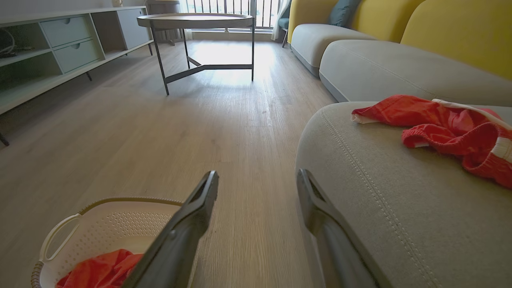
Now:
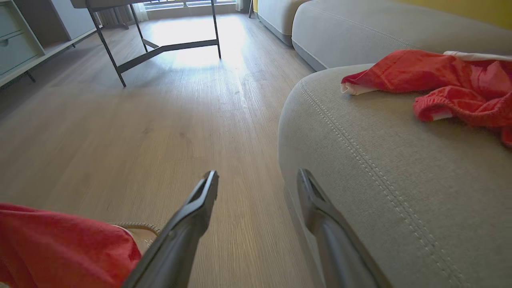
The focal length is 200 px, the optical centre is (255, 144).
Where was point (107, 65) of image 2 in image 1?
[153, 74]
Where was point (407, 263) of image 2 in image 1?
[379, 236]
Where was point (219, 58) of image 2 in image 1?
[251, 81]
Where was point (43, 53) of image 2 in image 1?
[104, 58]
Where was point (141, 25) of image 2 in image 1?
[186, 43]
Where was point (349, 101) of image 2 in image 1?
[355, 127]
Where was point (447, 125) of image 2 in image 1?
[425, 151]
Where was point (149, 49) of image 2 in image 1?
[191, 65]
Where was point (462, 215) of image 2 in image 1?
[418, 207]
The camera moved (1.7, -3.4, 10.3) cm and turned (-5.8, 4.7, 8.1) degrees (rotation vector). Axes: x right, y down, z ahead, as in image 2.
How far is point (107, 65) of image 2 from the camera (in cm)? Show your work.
Match in image 1: (153, 74)
Lens distortion: small
Without the rotation = (153, 74) rotated by (5.8, -4.7, -8.1) degrees = (115, 64)
Shift in x = 115 - 107 = 8 px, too small to triangulate
Depth by eye ~ 154.9 cm
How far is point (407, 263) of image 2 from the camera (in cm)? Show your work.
Match in image 1: (379, 236)
Lens distortion: small
Without the rotation = (379, 236) rotated by (5.8, -4.7, -8.1) degrees = (363, 193)
Shift in y = 193 - 263 = -70 px
Pixels from centre = 193 - 144 = 49 px
Depth = (focal length * move down - pixels from centre * move ahead) / shift = (200 * (-3.4) - 49 * 10.3) / (-70) = (-680 - 504.7) / (-70) = -1184.7 / (-70) = 16.9 cm
